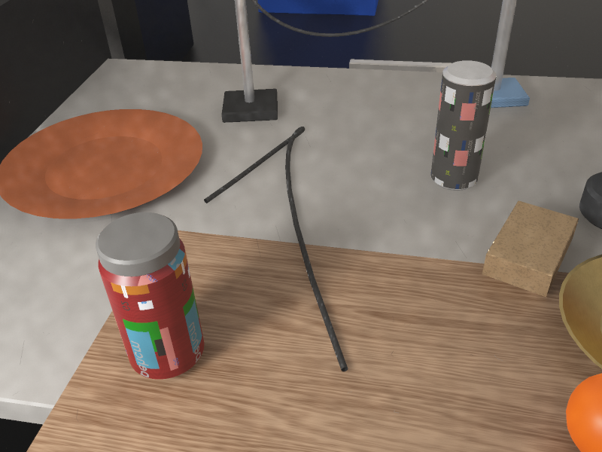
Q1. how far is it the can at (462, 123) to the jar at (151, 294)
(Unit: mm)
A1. Straight line: 368 mm.

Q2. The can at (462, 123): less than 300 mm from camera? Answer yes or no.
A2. no

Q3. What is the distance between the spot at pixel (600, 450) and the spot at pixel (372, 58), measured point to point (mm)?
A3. I'd say 2611 mm.

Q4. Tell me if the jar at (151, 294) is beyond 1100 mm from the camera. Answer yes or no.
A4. no

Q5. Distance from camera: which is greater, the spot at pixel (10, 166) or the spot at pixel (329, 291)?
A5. The spot at pixel (10, 166) is the farther one.

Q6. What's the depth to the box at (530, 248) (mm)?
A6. Its depth is about 560 mm.

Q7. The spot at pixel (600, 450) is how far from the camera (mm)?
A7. It's about 393 mm away.

